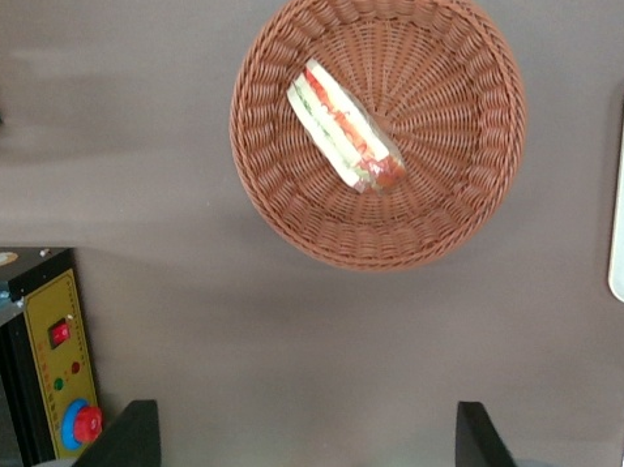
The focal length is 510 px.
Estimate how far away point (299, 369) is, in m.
0.649
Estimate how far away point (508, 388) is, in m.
0.646
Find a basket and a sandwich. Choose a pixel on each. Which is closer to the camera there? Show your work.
Basket: pixel (451, 188), depth ~ 55.9 cm
Sandwich: pixel (346, 129), depth ~ 45.8 cm
Comparison: 45.8 < 55.9
Closer: sandwich
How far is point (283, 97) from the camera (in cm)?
53.9
